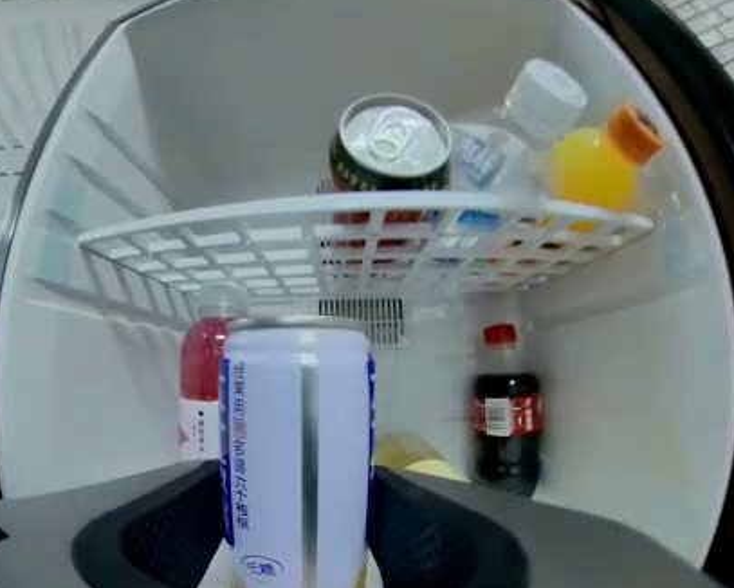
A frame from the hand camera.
I want to know how far pixel column 276, row 563 is from the camera.
5.3 cm
Find out if pixel column 166, row 379 is farther than 9.2 cm from the camera
yes
Looking at this photo, what's the depth of the cola bottle?
22.8 cm
Using depth, how far is the upright can at column 300, row 451 from pixel column 334, row 358?
2.7 cm
